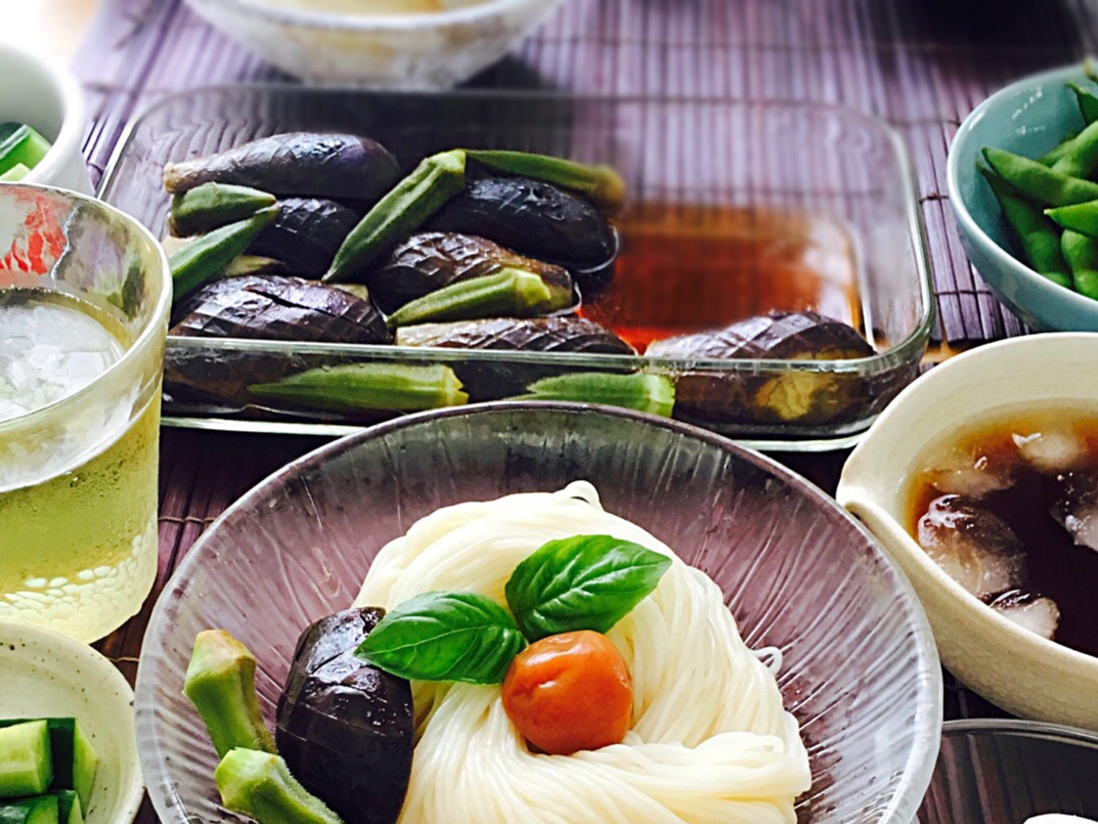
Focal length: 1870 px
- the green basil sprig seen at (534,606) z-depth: 40.0 centimetres
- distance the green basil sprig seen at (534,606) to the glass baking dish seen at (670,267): 20.4 centimetres
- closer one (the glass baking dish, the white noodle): the white noodle
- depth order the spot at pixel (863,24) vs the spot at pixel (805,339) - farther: the spot at pixel (863,24)
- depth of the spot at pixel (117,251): 43.7 centimetres
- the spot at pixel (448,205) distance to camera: 55.5 centimetres
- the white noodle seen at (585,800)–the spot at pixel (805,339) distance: 17.9 centimetres
